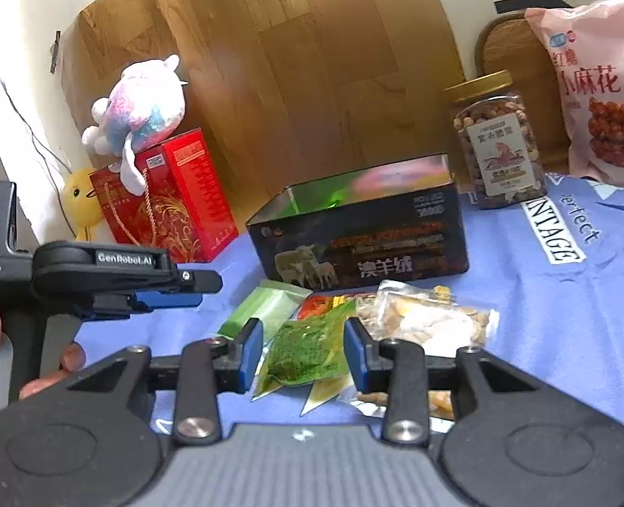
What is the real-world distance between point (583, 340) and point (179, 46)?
2.140 feet

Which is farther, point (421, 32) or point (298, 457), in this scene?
point (421, 32)

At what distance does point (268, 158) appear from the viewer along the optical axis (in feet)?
1.846

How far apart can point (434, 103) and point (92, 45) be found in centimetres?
65.0

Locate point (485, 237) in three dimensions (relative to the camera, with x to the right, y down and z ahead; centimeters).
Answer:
(18.0, -1.6, 33.8)

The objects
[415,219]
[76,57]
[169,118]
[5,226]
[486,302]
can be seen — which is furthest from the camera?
[76,57]

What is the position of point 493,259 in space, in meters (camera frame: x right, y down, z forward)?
(0.168, 0.006, 0.298)

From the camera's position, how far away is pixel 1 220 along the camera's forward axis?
149 millimetres

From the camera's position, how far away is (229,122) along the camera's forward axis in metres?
0.547

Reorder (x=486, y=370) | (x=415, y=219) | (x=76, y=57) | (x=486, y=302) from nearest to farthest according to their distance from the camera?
(x=486, y=370), (x=486, y=302), (x=415, y=219), (x=76, y=57)

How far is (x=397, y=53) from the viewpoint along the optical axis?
0.422 m

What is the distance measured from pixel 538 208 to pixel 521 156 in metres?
0.064

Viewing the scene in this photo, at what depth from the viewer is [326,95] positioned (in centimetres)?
48.3

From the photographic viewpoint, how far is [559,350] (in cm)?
18.1

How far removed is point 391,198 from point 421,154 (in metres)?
0.248

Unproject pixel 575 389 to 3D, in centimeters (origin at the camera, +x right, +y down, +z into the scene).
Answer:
(15.5, 8.1, 15.4)

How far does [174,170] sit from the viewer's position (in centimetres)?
47.9

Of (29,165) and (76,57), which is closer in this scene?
(76,57)

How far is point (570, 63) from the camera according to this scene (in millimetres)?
294

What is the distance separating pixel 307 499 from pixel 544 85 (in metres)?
0.521

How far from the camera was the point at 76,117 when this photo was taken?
625 mm

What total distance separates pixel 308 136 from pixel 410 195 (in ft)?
0.952
